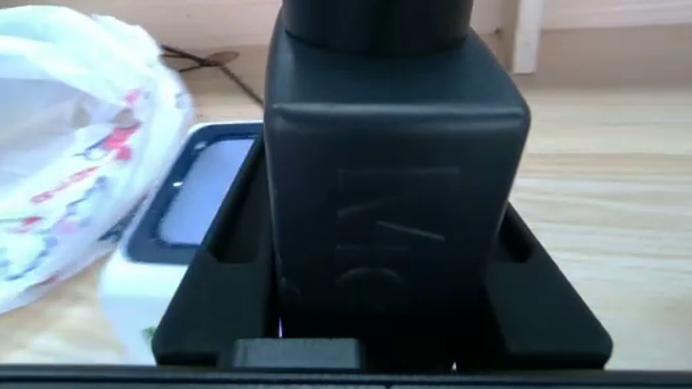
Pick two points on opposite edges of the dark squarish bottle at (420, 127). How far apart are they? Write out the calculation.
Actual span ≈ 3.5 cm
Edges: (265, 127), (527, 127)
Apparent span = 527 - 265 = 262 px
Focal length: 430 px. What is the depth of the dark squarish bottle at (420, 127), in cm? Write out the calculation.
Distance from the camera = focal length * actual span / apparent span = 430 * 3.5 / 262 = 5.7 cm
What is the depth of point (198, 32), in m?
0.556
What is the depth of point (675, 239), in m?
0.215
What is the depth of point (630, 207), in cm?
23.6
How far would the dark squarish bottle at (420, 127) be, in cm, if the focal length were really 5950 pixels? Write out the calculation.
Distance from the camera = focal length * actual span / apparent span = 5950 * 3.5 / 262 = 79.5 cm
